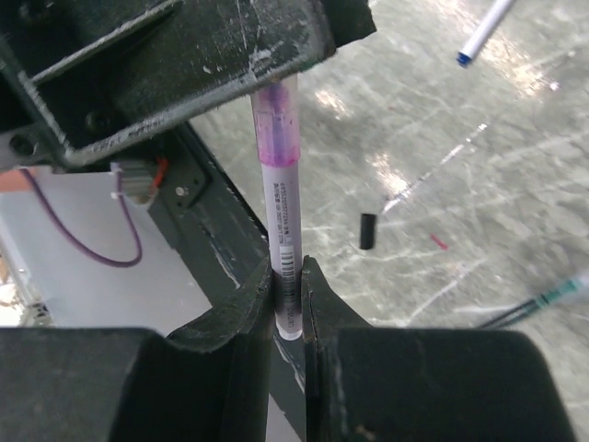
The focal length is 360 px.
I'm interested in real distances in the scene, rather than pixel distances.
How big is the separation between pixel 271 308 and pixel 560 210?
0.739 feet

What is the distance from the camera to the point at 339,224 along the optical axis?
0.330 metres

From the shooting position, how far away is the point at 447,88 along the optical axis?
26.7 cm

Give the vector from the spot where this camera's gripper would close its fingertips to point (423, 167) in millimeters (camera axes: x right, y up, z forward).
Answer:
(102, 59, 135)

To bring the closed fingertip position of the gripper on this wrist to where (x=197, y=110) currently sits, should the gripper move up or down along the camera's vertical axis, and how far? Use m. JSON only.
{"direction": "up", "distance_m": 0.046}

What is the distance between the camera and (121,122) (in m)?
0.108

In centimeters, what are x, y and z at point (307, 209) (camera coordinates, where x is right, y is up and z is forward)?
(0.6, 0.9, 34.6)

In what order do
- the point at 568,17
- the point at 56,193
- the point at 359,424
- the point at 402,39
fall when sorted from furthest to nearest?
the point at 56,193 > the point at 402,39 > the point at 568,17 > the point at 359,424

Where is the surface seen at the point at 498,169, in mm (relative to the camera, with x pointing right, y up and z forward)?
(141, 35, 257)

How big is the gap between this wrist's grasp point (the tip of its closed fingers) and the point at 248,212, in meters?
0.244

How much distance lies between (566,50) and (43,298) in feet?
2.708

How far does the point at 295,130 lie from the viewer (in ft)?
0.336

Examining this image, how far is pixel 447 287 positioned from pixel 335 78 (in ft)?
0.649

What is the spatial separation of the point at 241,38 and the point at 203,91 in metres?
0.017

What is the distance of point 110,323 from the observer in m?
0.555

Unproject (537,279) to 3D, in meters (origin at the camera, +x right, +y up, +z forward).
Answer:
(0.167, -0.043, 0.254)

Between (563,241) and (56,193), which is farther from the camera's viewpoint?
(56,193)

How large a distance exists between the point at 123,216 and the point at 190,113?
1.499ft

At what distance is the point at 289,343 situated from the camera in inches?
14.77

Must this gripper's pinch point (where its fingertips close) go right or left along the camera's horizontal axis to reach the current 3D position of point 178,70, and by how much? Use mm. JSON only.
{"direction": "left", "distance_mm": 26}

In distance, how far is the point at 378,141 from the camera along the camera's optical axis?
30.0 centimetres

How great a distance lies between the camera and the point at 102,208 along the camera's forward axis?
0.520 m

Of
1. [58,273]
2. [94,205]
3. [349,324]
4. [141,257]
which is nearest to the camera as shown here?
[349,324]

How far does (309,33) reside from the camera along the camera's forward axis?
0.238 ft

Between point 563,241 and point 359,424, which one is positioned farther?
point 563,241

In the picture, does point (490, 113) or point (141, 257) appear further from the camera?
point (141, 257)

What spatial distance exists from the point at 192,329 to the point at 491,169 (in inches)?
9.90
